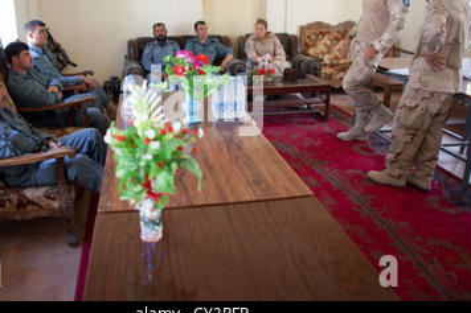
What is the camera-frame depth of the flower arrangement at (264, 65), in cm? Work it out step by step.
Edges: (267, 53), (267, 79)
Real size across the view ≈ 27.3 cm
Apparent size = 79 - 53 = 26 px
Focal length ≈ 400 px
Distance from the camera = focal length × real size / apparent size = 400 × 27.3 / 26 = 420.0 cm
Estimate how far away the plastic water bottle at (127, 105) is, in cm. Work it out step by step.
Edges: (130, 74), (125, 129)
Real size across the view ≈ 33.0 cm
Apparent size = √((130 - 125)² + (129 - 74)²) = 55 px
Distance from the camera = focal length × real size / apparent size = 400 × 33.0 / 55 = 240.0 cm
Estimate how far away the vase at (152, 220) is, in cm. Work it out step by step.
Edges: (149, 198), (151, 243)
Real size across the view ≈ 14.9 cm
Apparent size = √((151 - 149)² + (243 - 198)²) = 45 px
Distance from the camera = focal length × real size / apparent size = 400 × 14.9 / 45 = 132.4 cm
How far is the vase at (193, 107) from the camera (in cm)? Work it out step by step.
Edges: (188, 93), (190, 125)
Real size across the view ≈ 19.5 cm
Apparent size = √((190 - 188)² + (125 - 93)²) = 32 px
Distance from the camera = focal length × real size / apparent size = 400 × 19.5 / 32 = 243.8 cm
